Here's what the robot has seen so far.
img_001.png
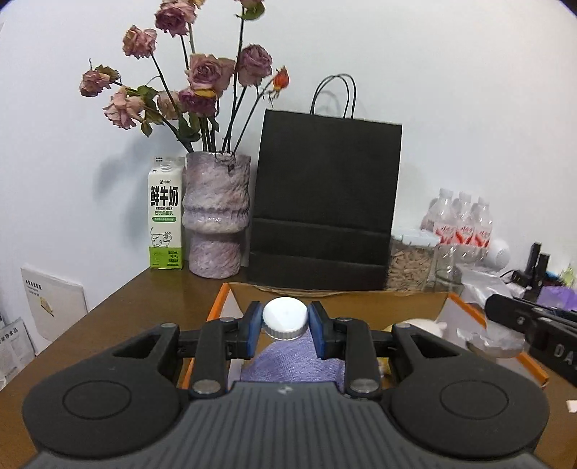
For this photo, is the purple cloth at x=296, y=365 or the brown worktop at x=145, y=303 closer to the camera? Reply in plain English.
It looks like the purple cloth is nearer.
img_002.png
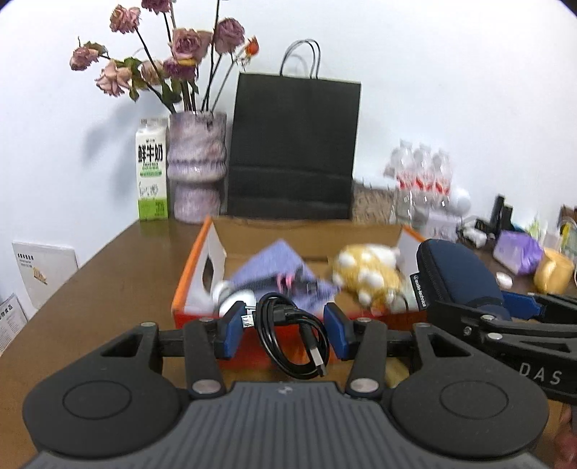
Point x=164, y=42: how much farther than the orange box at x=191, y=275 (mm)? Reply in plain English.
Point x=164, y=42 is farther by 245 millimetres.
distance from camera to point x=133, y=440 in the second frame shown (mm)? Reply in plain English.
Looks like 36 millimetres.
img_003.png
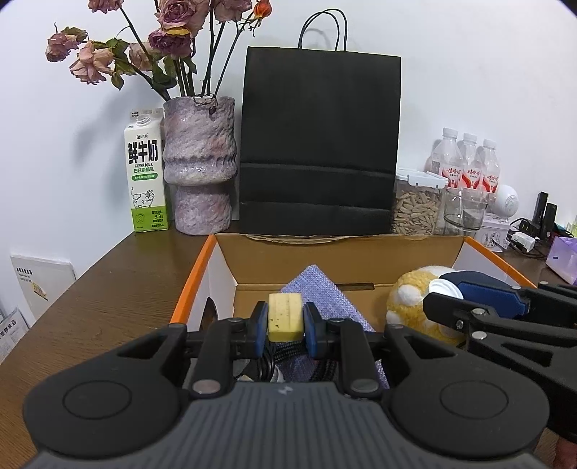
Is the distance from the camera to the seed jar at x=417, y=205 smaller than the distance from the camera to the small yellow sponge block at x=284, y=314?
No.
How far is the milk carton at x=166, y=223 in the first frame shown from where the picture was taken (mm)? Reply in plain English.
The camera is 513 millimetres from the milk carton at x=166, y=223 in the first frame shown.
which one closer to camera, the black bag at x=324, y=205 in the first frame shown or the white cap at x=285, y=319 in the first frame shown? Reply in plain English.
The white cap is closer to the camera.
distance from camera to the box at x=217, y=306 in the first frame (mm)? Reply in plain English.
The box at x=217, y=306 in the first frame sits about 272 millimetres away.
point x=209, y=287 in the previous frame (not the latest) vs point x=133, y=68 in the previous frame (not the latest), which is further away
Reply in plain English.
Point x=133, y=68 in the previous frame (not the latest) is further away.
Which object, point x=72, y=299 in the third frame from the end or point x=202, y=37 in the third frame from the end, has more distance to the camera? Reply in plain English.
It would be point x=72, y=299 in the third frame from the end.
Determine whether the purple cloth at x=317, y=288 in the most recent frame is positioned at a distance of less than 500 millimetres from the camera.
Yes.
